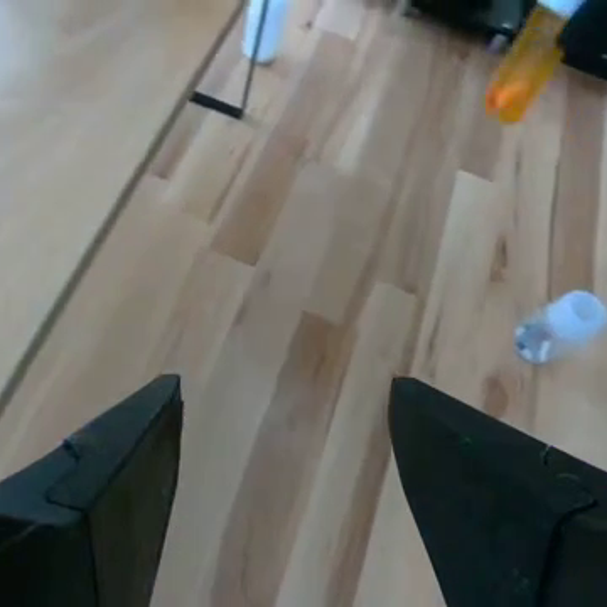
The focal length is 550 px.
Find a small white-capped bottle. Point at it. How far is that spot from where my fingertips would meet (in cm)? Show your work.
Where the fingertips would meet: at (297, 404), depth ≈ 11.0 cm
Small white-capped bottle: at (558, 329), depth ≈ 37.3 cm
Ahead = object depth − fingertip depth = 37.3 − 11.0 = 26.3 cm
Right of the fingertips ≈ 20.5 cm
Down from the fingertips ≈ -0.5 cm
Straight-line distance = √(ahead² + right² + down²) = √(26.3² + 20.5² + (-0.5)²) = 33.3 cm
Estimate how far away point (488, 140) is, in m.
0.510
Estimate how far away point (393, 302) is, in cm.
41.6
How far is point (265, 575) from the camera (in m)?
0.317
